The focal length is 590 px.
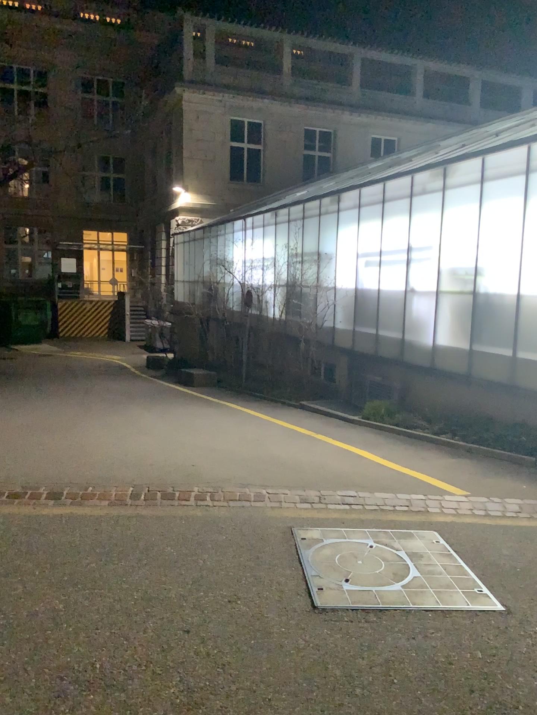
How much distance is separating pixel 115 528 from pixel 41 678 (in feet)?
5.36

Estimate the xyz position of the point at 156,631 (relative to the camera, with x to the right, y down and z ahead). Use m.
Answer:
(-0.55, 1.40, 2.94)

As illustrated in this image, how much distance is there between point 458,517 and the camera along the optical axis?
459 centimetres

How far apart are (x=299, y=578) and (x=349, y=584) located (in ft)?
0.98

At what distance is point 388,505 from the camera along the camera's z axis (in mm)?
4738

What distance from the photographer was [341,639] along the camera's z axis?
2945 millimetres

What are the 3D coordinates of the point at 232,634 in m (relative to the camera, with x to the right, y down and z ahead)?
(-0.18, 1.41, 2.95)

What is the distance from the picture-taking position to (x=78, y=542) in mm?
3912

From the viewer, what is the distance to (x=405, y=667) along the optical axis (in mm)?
2758

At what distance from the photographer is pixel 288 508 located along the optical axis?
4672 mm

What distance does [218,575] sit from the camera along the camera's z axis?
11.7 ft

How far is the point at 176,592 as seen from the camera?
333 centimetres

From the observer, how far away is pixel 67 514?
172 inches

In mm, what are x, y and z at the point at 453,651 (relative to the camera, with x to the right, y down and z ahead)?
(909, 1476, 2906)
